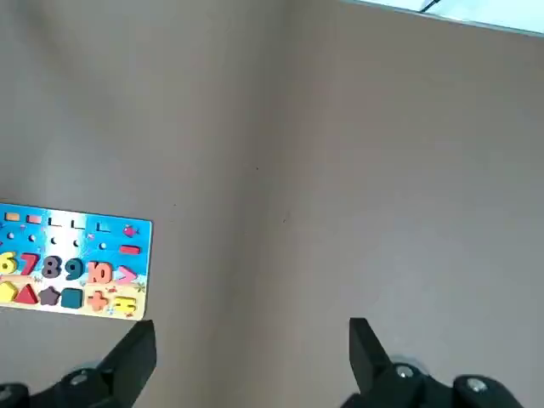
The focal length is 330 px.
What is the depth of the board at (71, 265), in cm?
57.9
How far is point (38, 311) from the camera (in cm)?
57.8
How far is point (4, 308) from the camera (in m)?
0.58
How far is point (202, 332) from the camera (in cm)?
58.5
